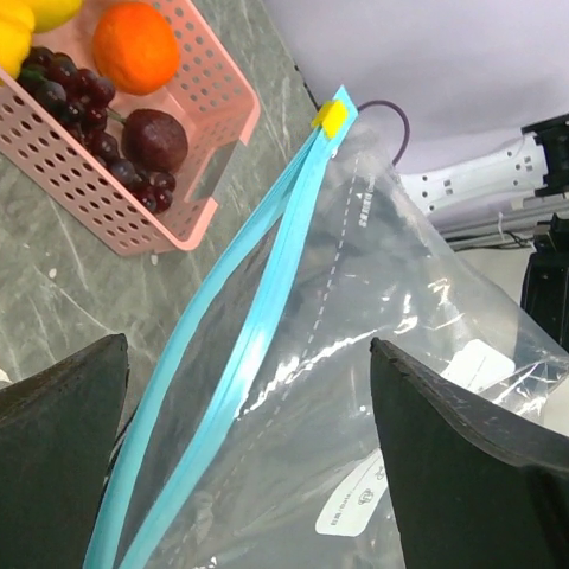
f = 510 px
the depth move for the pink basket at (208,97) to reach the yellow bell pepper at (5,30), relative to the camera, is closer
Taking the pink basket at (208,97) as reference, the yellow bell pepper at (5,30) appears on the left side in the photo.
